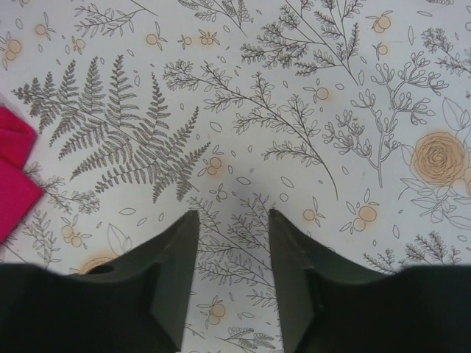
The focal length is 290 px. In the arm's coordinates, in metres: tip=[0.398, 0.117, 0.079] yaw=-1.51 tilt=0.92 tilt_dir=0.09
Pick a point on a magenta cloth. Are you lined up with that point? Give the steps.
Magenta cloth: at (20, 193)
Spot straight below the gripper: (237, 210)
Error right in the image ≈ -0.159 m
Error up in the image ≈ 0.012 m
Image right, in the arm's axes = (cos(yaw), sin(yaw)) = (cos(-1.51), sin(-1.51)) = (0.061, -0.998)
Image up, in the arm's axes = (-sin(yaw), cos(yaw)) = (0.998, 0.061)
Move = error right · image right + error up · image up = -0.159 · (0.061, -0.998) + 0.012 · (0.998, 0.061) = (0.002, 0.159) m
Target = tip + move = (0.398, 0.117) + (0.002, 0.159) = (0.400, 0.276) m
Distance to move = √(0.002² + 0.159²) = 0.159 m
Lined up (within 0.02 m)? 0.159 ≥ 0.02, so no
